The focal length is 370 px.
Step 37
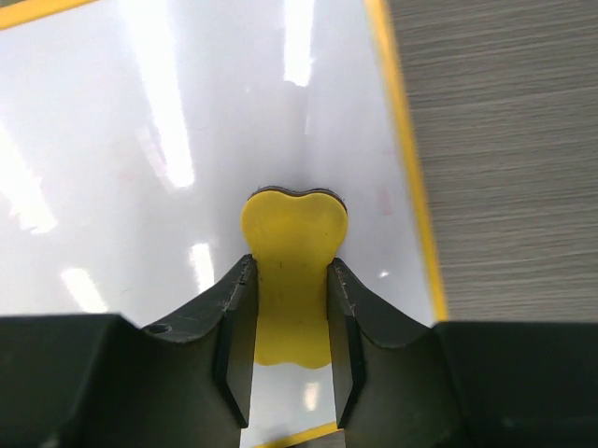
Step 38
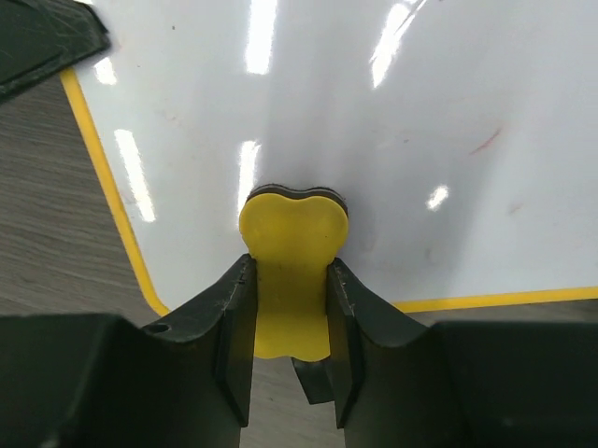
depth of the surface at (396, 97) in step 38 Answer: Around 0.137m
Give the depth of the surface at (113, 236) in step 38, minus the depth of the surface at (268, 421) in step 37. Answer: 0.051m
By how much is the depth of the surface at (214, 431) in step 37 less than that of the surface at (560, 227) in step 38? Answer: 0.080m
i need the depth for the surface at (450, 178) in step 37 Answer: Around 0.215m
